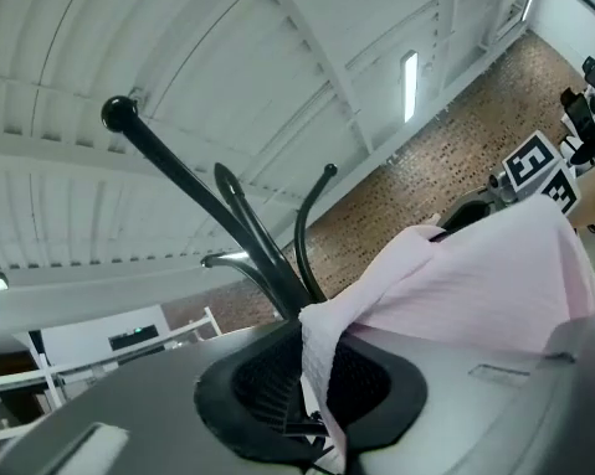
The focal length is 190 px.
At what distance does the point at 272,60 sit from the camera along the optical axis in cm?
99.0

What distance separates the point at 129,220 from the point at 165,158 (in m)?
2.05

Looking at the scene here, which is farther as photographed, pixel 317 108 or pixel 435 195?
pixel 435 195

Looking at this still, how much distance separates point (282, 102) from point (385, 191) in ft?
7.02

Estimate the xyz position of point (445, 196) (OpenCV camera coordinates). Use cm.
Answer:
(223.4, -58.3, 236.6)

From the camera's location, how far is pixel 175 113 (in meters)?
0.97

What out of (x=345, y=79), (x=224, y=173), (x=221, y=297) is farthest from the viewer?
(x=221, y=297)

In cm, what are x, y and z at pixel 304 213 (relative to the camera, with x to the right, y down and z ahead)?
(1.0, -3.1, 24.5)

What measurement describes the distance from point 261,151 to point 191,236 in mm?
1462

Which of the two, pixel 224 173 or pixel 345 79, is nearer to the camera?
pixel 224 173

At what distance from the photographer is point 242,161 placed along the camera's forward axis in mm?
1758

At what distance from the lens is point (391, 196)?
2.75m

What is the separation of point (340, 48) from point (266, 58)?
702 mm

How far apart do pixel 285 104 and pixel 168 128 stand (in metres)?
0.98

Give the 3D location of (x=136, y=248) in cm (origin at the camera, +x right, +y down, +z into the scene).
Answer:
(-190.0, 16.6, 182.4)

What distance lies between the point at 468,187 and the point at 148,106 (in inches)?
148.20

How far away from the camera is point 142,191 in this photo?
1.31 m

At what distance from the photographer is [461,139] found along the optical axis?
2145 millimetres

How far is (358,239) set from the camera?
303.5cm

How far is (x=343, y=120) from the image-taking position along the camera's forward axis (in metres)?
2.02

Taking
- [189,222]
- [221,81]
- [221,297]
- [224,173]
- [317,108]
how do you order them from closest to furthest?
1. [224,173]
2. [221,81]
3. [317,108]
4. [189,222]
5. [221,297]

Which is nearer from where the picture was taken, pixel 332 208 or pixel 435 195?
pixel 435 195

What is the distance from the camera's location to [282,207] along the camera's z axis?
3073 mm
